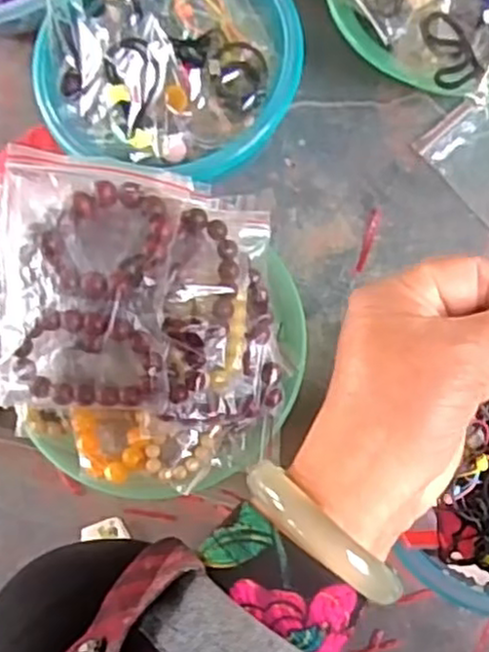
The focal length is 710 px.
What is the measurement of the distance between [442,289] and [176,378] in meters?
0.277

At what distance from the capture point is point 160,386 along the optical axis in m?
0.495

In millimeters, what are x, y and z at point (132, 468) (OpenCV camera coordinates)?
(-83, 112, 550)

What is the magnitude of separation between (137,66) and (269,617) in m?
0.514

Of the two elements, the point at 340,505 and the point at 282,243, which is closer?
the point at 340,505

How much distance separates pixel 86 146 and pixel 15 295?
21.1cm

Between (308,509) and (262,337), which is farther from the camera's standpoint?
(262,337)

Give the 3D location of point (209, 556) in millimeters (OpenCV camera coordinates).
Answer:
(-13, 84, 251)

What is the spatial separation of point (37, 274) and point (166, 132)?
0.675ft

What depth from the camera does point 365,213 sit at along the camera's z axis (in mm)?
670

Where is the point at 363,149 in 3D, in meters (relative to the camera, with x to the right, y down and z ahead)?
(0.114, -0.154, 0.699)

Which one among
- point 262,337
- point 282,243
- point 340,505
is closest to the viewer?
point 340,505

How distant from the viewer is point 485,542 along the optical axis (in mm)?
505

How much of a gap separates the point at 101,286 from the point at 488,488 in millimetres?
307

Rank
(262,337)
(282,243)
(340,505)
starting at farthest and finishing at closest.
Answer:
(282,243) → (262,337) → (340,505)

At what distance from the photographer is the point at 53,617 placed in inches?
12.42

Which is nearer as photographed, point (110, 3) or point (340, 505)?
point (340, 505)

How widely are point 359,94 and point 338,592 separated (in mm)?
579

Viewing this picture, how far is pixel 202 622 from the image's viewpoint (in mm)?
235

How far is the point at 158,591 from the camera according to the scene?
242 mm

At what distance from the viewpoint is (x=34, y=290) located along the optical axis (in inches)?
19.74

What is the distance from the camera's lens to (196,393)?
1.703ft

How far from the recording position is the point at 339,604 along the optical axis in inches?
9.42
